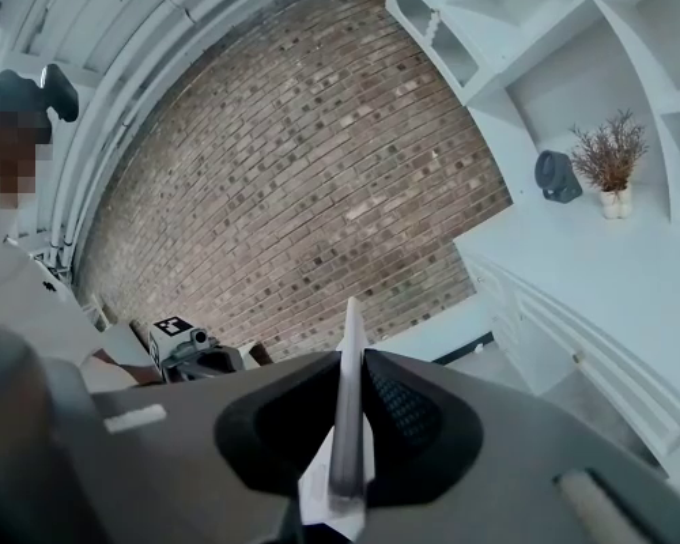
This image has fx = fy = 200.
(1) Is the spot at pixel x=246, y=343 or the spot at pixel x=361, y=297 the nearer one? Reply in plain English.
Solution: Pretty sure it's the spot at pixel x=361, y=297.
(2) Compute the depth of the spot at pixel x=472, y=344 in camera coordinates. (Unit: m) Round it. Reply in plain English.
Solution: It's about 1.09m away.
(3) Check: the spot at pixel x=191, y=348 nearer than 0.2m to camera? (yes/no)
Solution: No.
